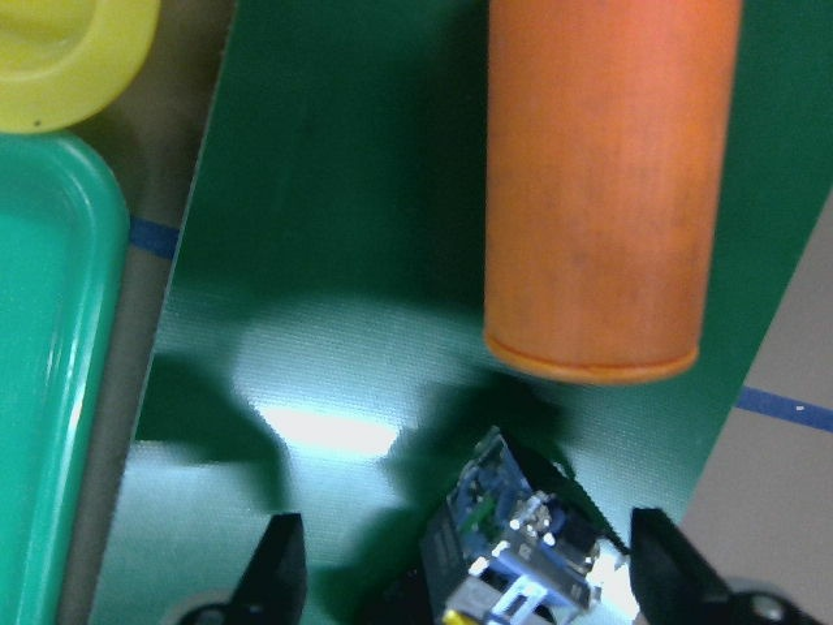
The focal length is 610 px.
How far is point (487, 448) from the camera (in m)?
0.153
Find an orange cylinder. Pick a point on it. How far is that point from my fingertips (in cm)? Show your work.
Where the fingertips would meet: at (463, 530), depth: about 16.0 cm
Orange cylinder: at (612, 90), depth: about 10.3 cm
Forward = object depth - fingertip depth = 10.3 - 16.0 = -5.7 cm
Right of the fingertips: about 2.1 cm
Down from the fingertips: about -9.5 cm
Straight-line distance = sqrt(forward^2 + right^2 + down^2) = sqrt((-5.7)^2 + 2.1^2 + (-9.5)^2) = 11.3 cm
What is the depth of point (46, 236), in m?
0.186
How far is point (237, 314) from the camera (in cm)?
13.8
